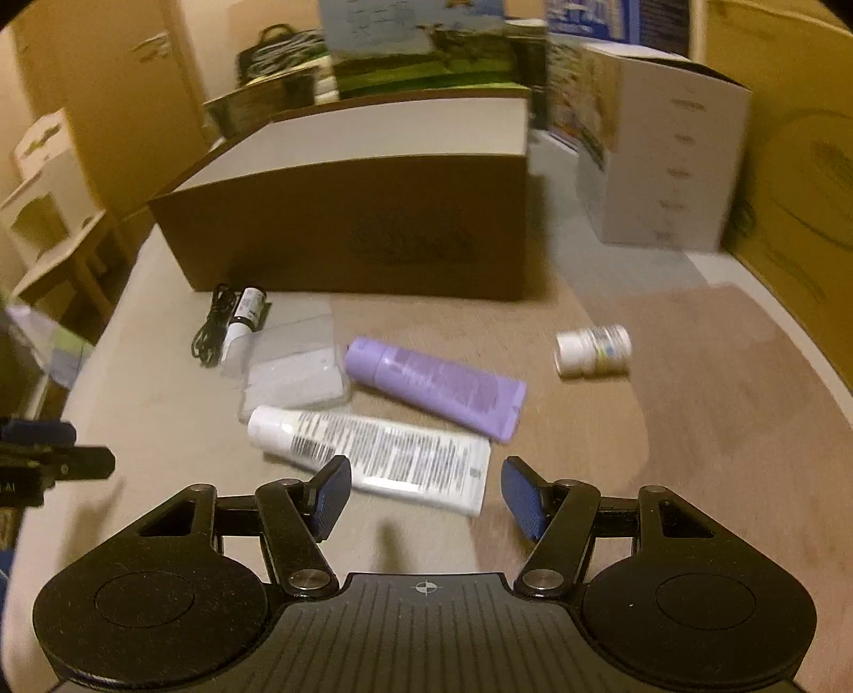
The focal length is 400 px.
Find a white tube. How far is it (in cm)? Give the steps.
Position in the image: (372, 455)
Edge pixels: (358, 489), (375, 418)
Span in the image = √((375 - 358)² + (489 - 418)²) = 73 px
Real span ≈ 4.1 cm
Depth = focal length · real span / span in the image = 400 · 4.1 / 73 = 22.5 cm
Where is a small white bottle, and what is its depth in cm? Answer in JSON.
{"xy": [593, 351], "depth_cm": 22.8}
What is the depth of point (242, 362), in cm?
29.3
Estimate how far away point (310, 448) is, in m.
0.213
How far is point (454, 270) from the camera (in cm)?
28.8
